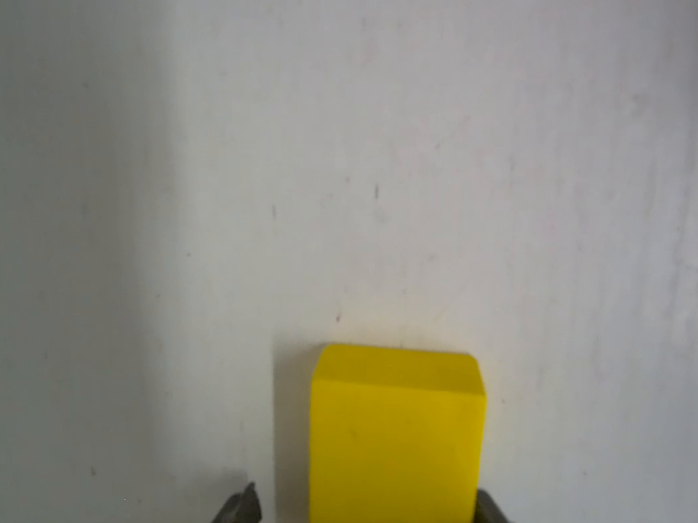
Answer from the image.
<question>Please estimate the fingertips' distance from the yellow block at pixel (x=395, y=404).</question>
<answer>34 mm.</answer>
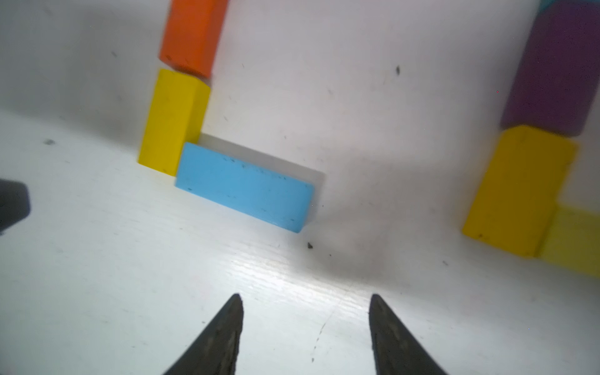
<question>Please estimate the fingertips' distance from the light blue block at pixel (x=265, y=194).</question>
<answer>60 mm.</answer>
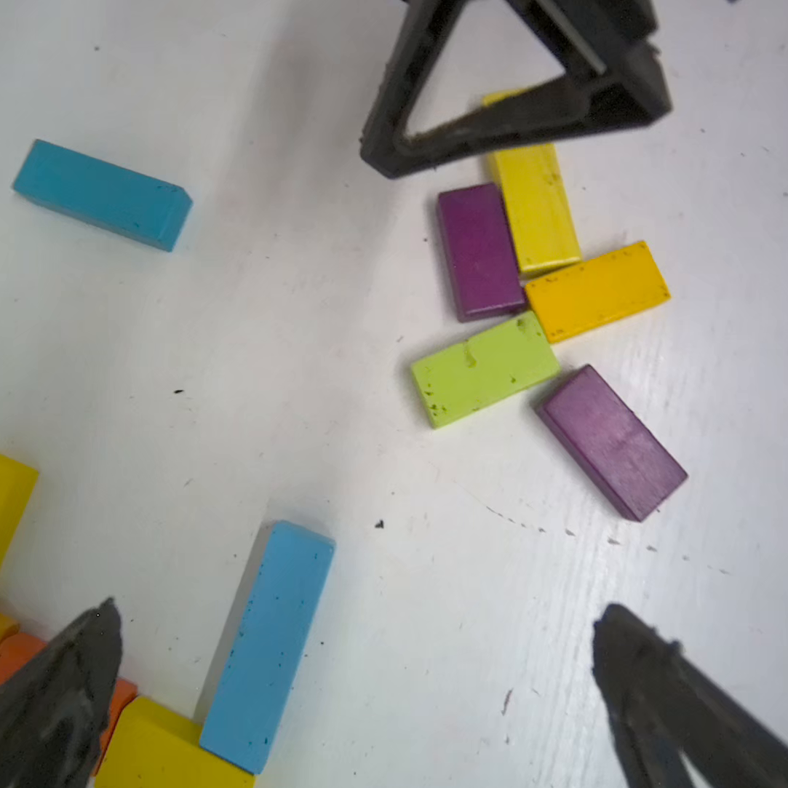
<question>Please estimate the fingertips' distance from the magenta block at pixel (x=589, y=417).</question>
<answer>158 mm.</answer>
